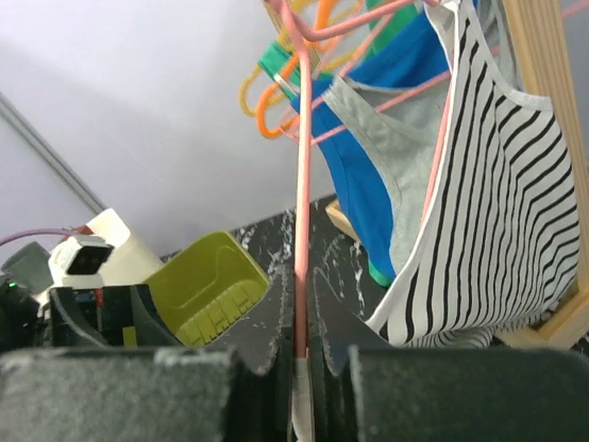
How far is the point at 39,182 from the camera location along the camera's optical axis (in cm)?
112.0

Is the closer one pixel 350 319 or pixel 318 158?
pixel 350 319

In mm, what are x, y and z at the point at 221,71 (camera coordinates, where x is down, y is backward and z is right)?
(-349, -974, -170)

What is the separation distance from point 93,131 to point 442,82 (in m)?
0.954

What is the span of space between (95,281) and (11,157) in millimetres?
788

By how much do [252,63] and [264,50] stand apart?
41mm

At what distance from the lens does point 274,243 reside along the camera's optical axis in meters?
1.093

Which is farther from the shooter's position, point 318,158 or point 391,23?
point 318,158

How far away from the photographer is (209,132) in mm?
1072

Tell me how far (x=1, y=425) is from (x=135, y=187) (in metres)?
1.259

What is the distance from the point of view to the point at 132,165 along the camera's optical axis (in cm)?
116.1

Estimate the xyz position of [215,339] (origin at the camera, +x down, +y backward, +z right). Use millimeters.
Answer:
(24, -84, -16)

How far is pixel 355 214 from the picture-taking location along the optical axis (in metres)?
0.646

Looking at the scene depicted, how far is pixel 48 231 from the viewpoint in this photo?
1087 mm

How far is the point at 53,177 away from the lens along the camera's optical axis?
1.166 m

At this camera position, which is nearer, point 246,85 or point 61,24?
point 246,85

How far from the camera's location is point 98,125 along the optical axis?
3.601ft
